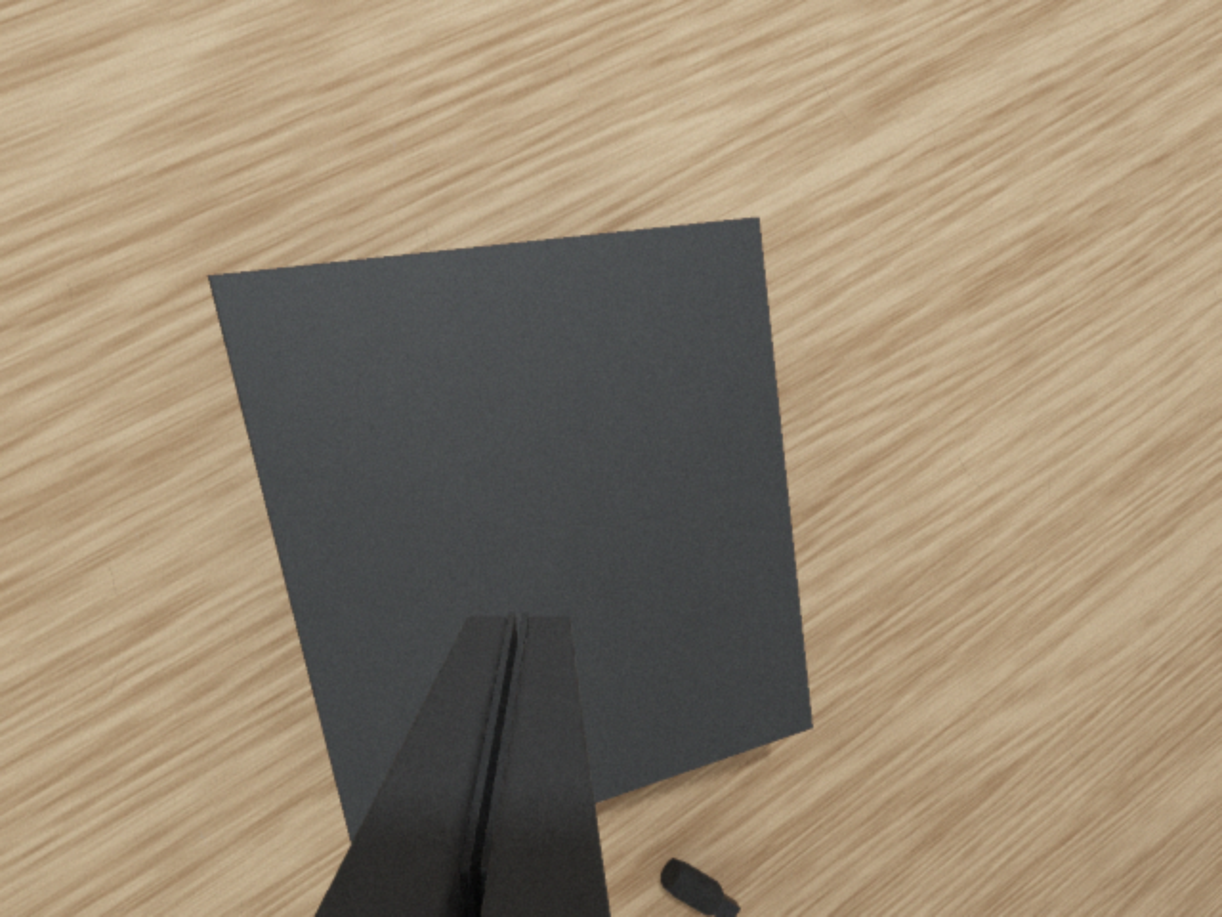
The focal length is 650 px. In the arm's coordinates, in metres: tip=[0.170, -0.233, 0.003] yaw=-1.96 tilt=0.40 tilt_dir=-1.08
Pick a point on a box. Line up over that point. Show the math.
Box: pixel (531, 484)
Where the gripper would land: (466, 506)
Gap right in the picture ≈ 0.018 m
Gap up in the picture ≈ 0.005 m
Picture right, in the arm's axes = (cos(yaw), sin(yaw)) = (cos(-1.96), sin(-1.96)) = (-0.379, -0.925)
Picture up, in the arm's axes = (-sin(yaw), cos(yaw)) = (0.925, -0.379)
Move = gap right · picture right + gap up · picture up = 0.018 · (-0.379, -0.925) + 0.005 · (0.925, -0.379) = (-0.002, -0.019) m
Goal = tip + move = (0.170, -0.233) + (-0.002, -0.019) = (0.168, -0.252) m
Length of the move = √((-0.002)² + (-0.019)²) = 0.019 m
Lined up before moving (within 0.02 m)? 0.019 < 0.02, so yes
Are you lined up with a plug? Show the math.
Plug: pixel (697, 889)
Where the gripper would land: (466, 506)
Gap right in the picture ≈ 0.089 m
Gap up in the picture ≈ -0.166 m
Picture right, in the arm's axes = (cos(yaw), sin(yaw)) = (cos(-1.96), sin(-1.96)) = (-0.379, -0.925)
Picture up, in the arm's axes = (-sin(yaw), cos(yaw)) = (0.925, -0.379)
Move = gap right · picture right + gap up · picture up = 0.089 · (-0.379, -0.925) + (-0.166) · (0.925, -0.379) = (-0.187, -0.019) m
Goal = tip + move = (0.170, -0.233) + (-0.187, -0.019) = (-0.017, -0.252) m
Length of the move = √((-0.187)² + (-0.019)²) = 0.188 m
Lined up (within 0.02 m)? 0.188 ≥ 0.02, so no
